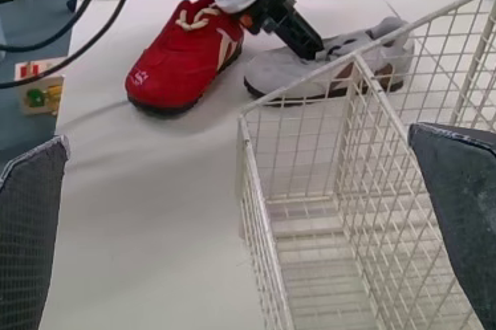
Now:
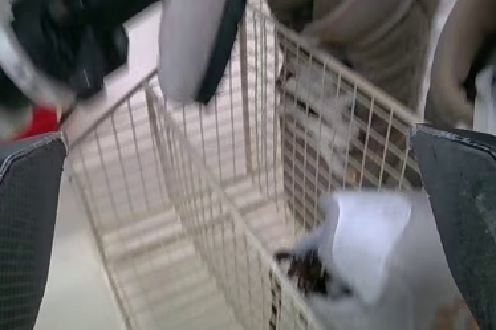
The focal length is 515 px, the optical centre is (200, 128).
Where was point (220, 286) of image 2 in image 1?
[368, 296]
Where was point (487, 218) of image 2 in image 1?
on the gripper
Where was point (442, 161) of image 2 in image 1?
on the gripper
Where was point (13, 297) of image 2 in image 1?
on the gripper
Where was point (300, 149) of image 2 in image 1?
out of view
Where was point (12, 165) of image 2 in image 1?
on the gripper
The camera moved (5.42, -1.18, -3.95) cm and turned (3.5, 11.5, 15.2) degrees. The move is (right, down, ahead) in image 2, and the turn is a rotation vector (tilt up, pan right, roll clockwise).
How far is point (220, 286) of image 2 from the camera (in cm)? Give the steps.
In image 1: (368, 296)
Lens distortion: small
Corrected for the turn = (368, 296) rotated by (-3.5, -11.5, -15.2) degrees = (303, 286)
Parallax in x = 303 - 220 = 83 px
Pixels from centre = 303 - 200 = 103 px
Depth = (focal length · move right - pixels from centre · move ahead) / parallax = (515 · 5.42 - 103 · (-3.95)) / 83 = (2791.3 - (-406.85)) / 83 = 3198.15 / 83 = 38.5 cm
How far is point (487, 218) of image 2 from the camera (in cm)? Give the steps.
In image 1: it moves with the camera, so can't triangulate
Depth by eye ≈ 7.7 cm
